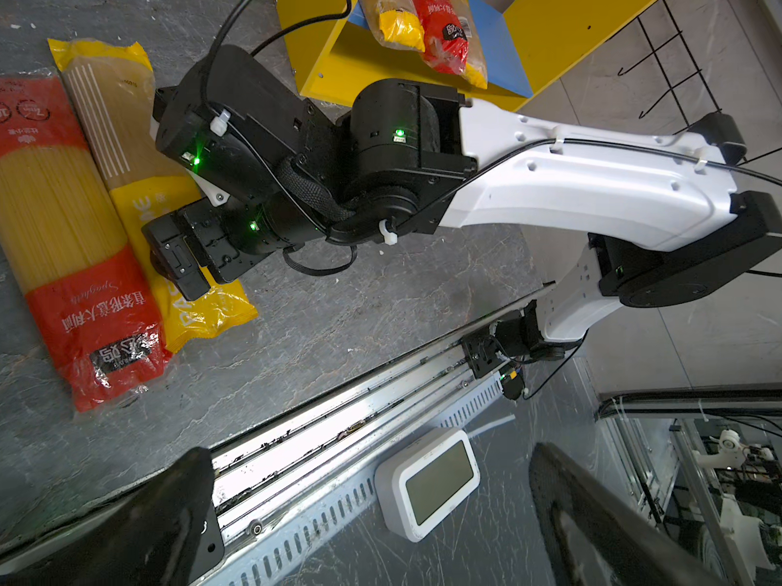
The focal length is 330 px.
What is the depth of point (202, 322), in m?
0.332
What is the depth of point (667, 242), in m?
0.254
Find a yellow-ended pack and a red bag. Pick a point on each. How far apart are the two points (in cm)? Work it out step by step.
Yellow-ended pack: pixel (105, 72), depth ≈ 33.1 cm
Red bag: pixel (447, 43), depth ≈ 45.4 cm
Difference in the image plane ≈ 38.9 cm
Depth difference = 45.4 − 33.1 = 12.3 cm
Straight-line distance = √(difference in the image plane² + depth difference²) = √(38.9² + 12.3²) = 40.8 cm
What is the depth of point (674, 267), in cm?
26.1
